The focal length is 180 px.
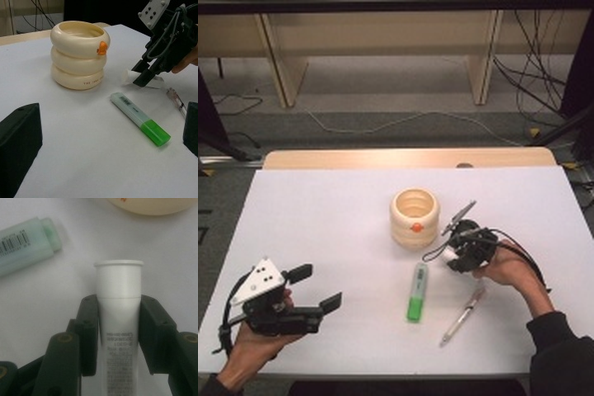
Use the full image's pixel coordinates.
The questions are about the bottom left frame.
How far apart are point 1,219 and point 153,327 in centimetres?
12.2

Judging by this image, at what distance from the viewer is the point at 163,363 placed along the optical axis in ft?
0.236

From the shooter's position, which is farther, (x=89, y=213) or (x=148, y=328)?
(x=89, y=213)

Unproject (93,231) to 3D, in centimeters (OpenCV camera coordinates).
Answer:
(-0.4, -4.6, 12.5)

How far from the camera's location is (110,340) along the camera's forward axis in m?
0.079

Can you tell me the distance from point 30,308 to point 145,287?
0.078 meters

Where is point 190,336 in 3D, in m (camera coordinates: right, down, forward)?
(0.035, 0.015, 0.068)

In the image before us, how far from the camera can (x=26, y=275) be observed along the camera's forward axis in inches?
4.74

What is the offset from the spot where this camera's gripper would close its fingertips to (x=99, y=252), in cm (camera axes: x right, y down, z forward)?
(-1.0, -3.8, 1.1)

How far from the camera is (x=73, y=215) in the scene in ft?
0.412

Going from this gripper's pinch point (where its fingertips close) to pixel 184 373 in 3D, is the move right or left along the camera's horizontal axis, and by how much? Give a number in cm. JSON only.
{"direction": "right", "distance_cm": 1.7}

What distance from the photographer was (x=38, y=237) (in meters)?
0.108

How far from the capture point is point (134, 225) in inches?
4.98

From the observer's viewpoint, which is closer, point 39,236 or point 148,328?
point 148,328

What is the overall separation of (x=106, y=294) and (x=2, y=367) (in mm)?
45

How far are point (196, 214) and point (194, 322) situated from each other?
0.256 ft

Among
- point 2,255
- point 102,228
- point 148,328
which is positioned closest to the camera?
point 148,328

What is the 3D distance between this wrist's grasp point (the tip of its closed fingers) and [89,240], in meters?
0.050

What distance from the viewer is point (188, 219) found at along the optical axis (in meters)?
0.129

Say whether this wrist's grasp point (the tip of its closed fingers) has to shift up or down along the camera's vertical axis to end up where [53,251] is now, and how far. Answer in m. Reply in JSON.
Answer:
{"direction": "up", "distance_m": 0.036}

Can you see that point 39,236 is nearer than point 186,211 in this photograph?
Yes

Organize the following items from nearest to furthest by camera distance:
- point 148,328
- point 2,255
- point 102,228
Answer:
point 148,328 → point 2,255 → point 102,228

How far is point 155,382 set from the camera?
115 millimetres

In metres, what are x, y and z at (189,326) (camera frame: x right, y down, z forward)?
(0.061, 0.020, 0.120)

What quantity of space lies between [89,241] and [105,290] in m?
0.062

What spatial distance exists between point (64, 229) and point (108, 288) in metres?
0.072

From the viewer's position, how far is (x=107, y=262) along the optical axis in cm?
7.2
